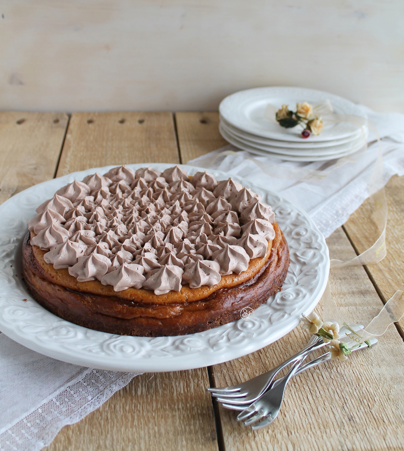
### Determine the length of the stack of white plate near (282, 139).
~190 millimeters

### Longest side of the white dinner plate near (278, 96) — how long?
~202 millimeters

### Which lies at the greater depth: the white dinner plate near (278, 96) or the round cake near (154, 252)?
the white dinner plate

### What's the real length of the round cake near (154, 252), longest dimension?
~223 millimeters

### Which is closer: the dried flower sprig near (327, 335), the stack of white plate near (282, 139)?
the dried flower sprig

